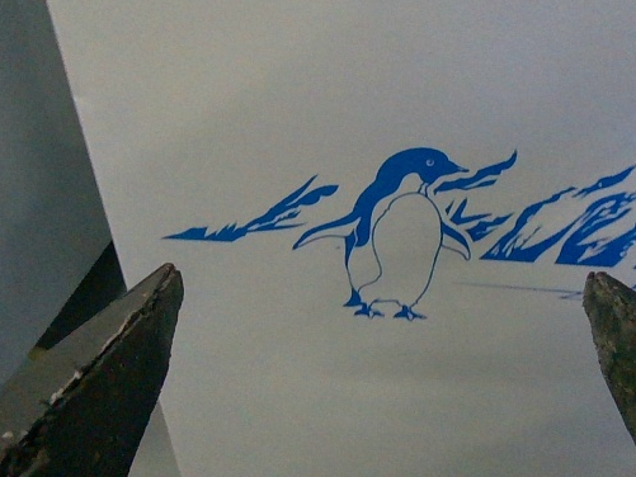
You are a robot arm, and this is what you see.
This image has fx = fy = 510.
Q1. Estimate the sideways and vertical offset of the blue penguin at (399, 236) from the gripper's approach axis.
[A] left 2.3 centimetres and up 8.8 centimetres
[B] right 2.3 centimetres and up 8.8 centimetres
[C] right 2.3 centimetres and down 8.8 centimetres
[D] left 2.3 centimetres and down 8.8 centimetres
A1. [C]

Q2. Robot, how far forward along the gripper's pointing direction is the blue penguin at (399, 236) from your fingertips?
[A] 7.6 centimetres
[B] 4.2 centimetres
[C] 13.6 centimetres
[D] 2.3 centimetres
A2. [C]

